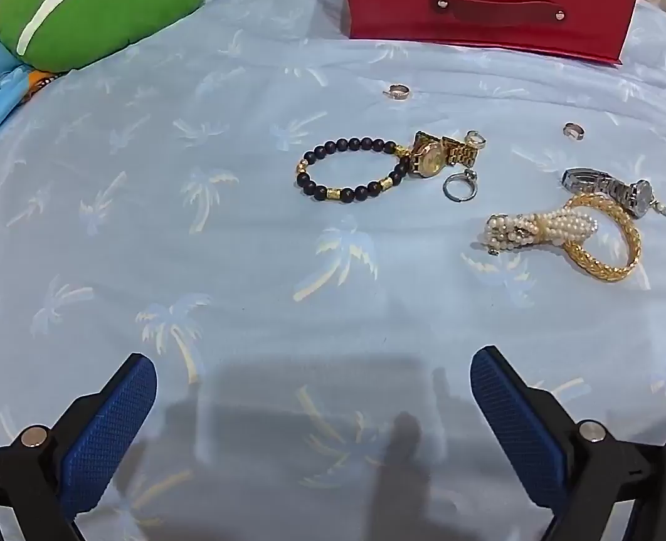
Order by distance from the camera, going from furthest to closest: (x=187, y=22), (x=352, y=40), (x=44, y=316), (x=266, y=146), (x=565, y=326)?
(x=187, y=22) > (x=352, y=40) > (x=266, y=146) > (x=44, y=316) > (x=565, y=326)

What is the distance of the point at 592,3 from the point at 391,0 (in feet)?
0.718

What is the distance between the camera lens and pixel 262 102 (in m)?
0.292

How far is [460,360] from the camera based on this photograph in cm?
16.1

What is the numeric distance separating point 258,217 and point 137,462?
147mm

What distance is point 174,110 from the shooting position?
0.991 feet

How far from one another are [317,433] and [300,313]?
58mm

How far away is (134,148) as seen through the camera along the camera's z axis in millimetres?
275

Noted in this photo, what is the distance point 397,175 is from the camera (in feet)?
0.727

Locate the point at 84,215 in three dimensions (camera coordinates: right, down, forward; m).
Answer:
(-0.178, -0.036, 0.234)

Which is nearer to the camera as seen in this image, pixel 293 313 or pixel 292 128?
pixel 293 313

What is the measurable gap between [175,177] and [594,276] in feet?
0.888

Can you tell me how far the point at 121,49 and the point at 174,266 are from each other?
46.7 cm

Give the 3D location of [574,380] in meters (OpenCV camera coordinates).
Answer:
(0.111, 0.052, 0.147)

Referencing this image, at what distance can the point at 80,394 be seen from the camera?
16.0cm

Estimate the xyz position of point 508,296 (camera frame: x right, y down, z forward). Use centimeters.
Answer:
(8.7, 1.4, 17.6)

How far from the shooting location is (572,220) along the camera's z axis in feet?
0.600

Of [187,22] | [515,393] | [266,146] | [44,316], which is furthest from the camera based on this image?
[187,22]

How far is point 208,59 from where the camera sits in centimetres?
36.1

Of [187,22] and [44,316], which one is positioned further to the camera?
[187,22]

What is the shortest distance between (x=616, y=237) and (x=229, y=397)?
0.231 m

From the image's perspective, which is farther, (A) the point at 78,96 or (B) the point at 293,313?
(A) the point at 78,96

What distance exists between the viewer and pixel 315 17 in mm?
388
